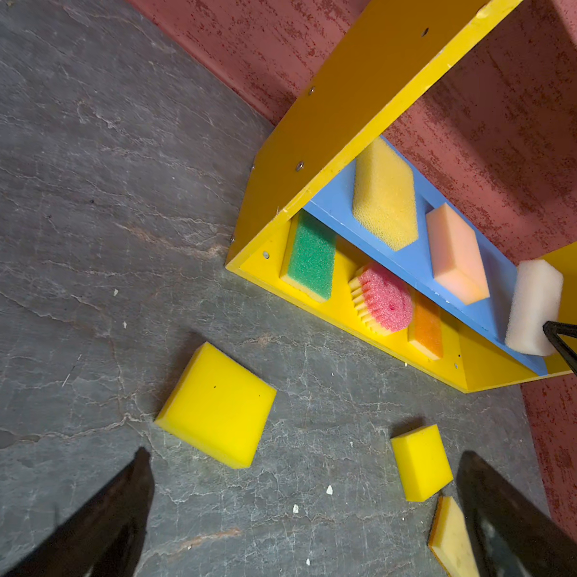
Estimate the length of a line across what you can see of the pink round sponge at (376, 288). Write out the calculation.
True span ~ 9.9 cm
Edges: (365, 265), (396, 330)
Apparent span = sqrt((396 - 365)**2 + (330 - 265)**2) = 72 px
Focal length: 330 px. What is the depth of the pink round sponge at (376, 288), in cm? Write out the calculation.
Distance = focal length * true span / apparent span = 330 * 9.9 / 72 = 45.4 cm
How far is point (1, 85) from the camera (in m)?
0.295
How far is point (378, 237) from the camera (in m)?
0.331
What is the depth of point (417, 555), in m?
0.399
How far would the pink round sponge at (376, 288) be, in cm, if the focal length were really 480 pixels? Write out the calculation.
Distance = focal length * true span / apparent span = 480 * 9.9 / 72 = 66.0 cm
